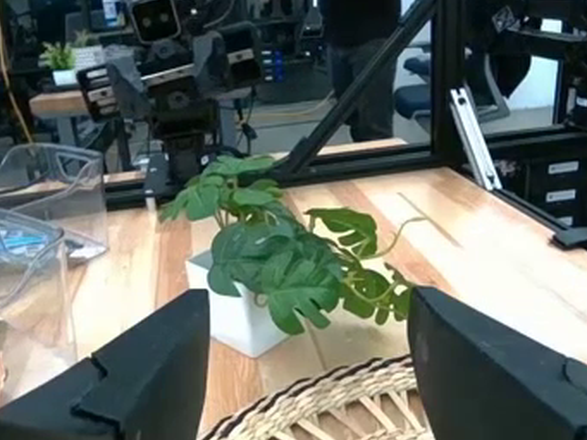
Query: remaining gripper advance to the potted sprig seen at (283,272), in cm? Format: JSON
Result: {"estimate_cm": 20.5}
